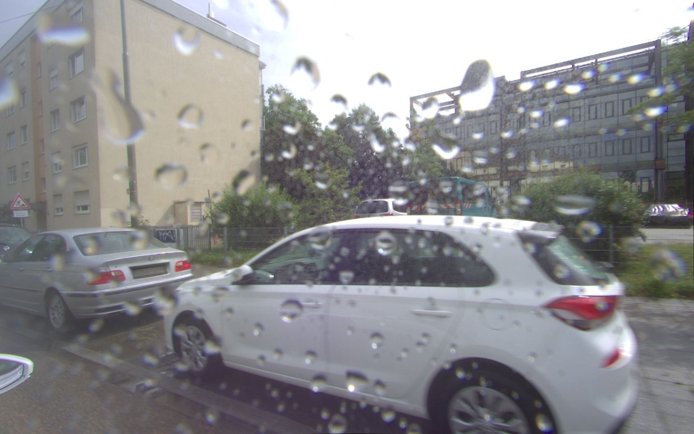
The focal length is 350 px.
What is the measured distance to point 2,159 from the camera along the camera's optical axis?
31792 millimetres

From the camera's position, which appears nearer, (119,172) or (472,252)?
(472,252)

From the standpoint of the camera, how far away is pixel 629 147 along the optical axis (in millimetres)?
35243

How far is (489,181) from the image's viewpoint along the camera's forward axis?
141ft

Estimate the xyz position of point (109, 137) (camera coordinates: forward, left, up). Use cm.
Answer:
(2109, 1415, 491)

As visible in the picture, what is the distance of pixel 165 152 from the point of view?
78.5 ft

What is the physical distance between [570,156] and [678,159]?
10.5 m

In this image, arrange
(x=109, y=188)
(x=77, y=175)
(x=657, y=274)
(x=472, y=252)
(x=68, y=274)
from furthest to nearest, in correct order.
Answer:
1. (x=77, y=175)
2. (x=109, y=188)
3. (x=657, y=274)
4. (x=68, y=274)
5. (x=472, y=252)

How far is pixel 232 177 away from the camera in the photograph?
2837 centimetres

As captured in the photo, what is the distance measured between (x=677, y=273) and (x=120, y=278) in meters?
9.46

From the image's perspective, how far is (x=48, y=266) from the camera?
16.9ft

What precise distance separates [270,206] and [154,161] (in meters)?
14.3

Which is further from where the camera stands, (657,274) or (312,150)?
(312,150)

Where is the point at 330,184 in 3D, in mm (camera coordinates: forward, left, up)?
(12285, 603, 1300)

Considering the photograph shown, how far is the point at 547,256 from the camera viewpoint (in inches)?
80.6

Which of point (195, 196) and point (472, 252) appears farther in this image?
point (195, 196)

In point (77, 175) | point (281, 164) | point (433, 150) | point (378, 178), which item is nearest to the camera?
point (433, 150)

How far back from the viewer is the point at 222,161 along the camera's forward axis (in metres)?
27.6

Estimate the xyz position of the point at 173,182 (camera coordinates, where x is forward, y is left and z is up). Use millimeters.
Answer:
(24369, 11939, 2728)

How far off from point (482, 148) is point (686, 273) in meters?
39.3

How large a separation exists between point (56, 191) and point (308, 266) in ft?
98.1

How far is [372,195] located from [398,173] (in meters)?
5.04

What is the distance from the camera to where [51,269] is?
5015 mm
